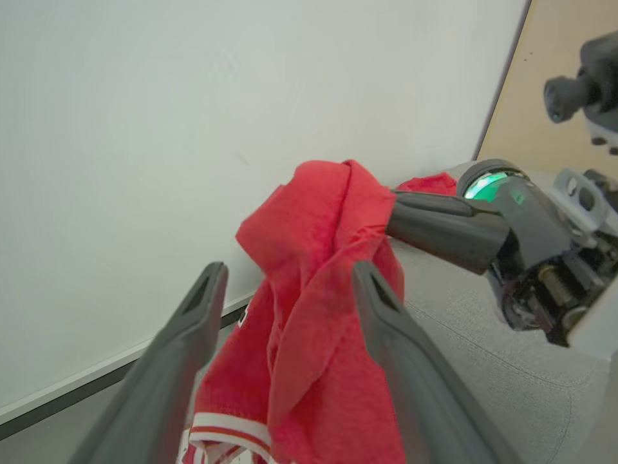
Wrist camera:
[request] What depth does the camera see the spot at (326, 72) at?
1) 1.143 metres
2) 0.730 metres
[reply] 2
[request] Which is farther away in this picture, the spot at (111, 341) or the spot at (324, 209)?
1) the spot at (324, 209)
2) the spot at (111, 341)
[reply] 2
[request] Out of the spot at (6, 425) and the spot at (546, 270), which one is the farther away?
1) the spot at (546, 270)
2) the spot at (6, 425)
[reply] 2
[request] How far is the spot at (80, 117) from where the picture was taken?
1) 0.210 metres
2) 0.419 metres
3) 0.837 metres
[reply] 2
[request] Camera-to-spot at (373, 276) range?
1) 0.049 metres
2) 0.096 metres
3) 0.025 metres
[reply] 2
